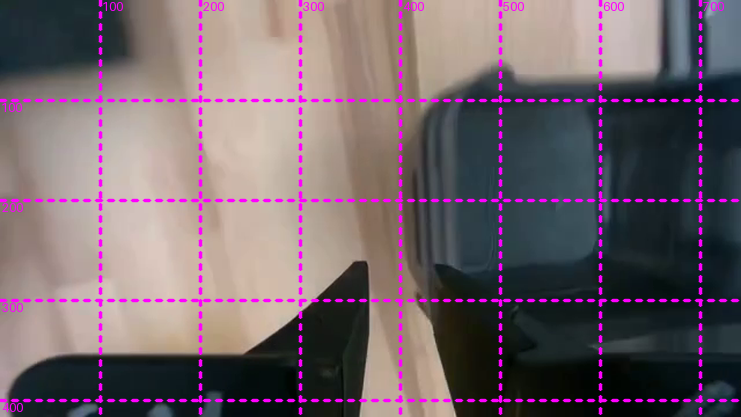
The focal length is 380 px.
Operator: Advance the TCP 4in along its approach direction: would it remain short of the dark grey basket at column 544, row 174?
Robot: yep
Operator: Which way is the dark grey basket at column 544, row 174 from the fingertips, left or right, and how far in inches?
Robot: right: 5.1
